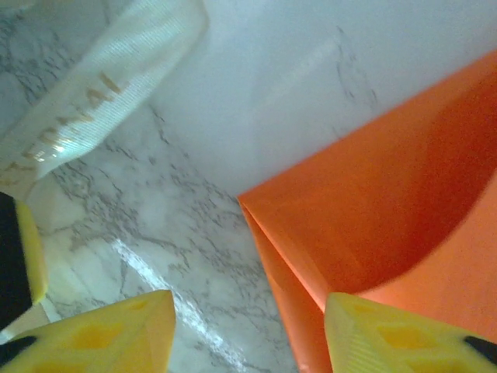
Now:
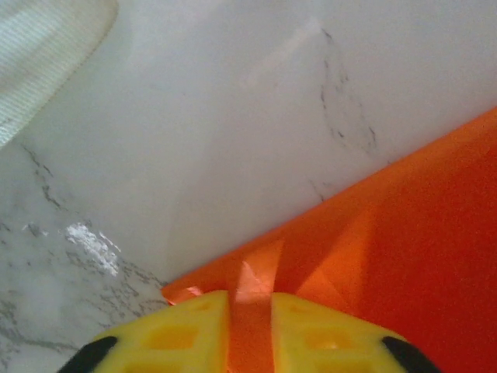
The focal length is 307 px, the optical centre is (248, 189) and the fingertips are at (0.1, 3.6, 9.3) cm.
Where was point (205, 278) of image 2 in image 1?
[261, 194]
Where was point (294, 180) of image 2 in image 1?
[321, 126]
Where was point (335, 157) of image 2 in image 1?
[348, 110]
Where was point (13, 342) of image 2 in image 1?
[135, 238]
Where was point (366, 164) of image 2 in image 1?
[370, 114]
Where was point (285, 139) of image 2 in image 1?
[314, 98]
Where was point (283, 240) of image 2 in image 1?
[315, 169]
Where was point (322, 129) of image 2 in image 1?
[339, 91]
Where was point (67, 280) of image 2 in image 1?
[171, 195]
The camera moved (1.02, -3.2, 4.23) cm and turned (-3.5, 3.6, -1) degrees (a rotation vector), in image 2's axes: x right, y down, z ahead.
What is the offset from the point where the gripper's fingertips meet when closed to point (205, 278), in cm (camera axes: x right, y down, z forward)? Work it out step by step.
Match in image 1: (261, 194)
Lens distortion: small
With the camera's turn undone = (261, 194) rotated by (3.5, -3.6, 1) degrees = (242, 175)
Shift in y = 175 - 278 = -103 px
Pixels from centre = 175 - 189 = -14 px
Depth = (focal length × move down - pixels from centre × move ahead) / shift = (307 × (-3.2) - (-14) × 4.23) / (-103) = (-982.4 - (-59.22)) / (-103) = -923.18 / (-103) = 9.0 cm
Right of the camera = (x - centre x) × depth / focal length = (205 - 248) × 9.0 / 307 = -1.3 cm
Down from the camera = (y - centre y) × depth / focal length = (278 - 189) × 9.0 / 307 = 2.6 cm
From the fingertips = (right, down, depth) - fingertips = (-1.3, 2.6, 9.0) - (0.1, 3.6, 9.3) = (-1.4, -1.0, -0.3) cm
Between the fingers? maybe
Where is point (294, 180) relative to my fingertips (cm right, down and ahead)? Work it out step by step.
Match in image 1: (321, 126)
Lens distortion: small
With the camera's turn undone = (321, 126) rotated by (3.5, -3.6, 1) degrees = (303, 108)
Shift in y = 108 - 180 = -72 px
Pixels from centre = 108 - 189 = -81 px
Depth = (focal length × move down - pixels from centre × move ahead) / shift = (307 × (-3.2) - (-81) × 4.23) / (-72) = (-982.4 - (-342.63)) / (-72) = -639.77 / (-72) = 8.9 cm
Right of the camera = (x - centre x) × depth / focal length = (294 - 248) × 8.9 / 307 = 1.3 cm
Down from the camera = (y - centre y) × depth / focal length = (180 - 189) × 8.9 / 307 = -0.3 cm
From the fingertips = (right, down, depth) - fingertips = (1.3, -0.3, 8.9) - (0.1, 3.6, 9.3) = (1.2, -3.9, -0.4) cm
Between the fingers? no
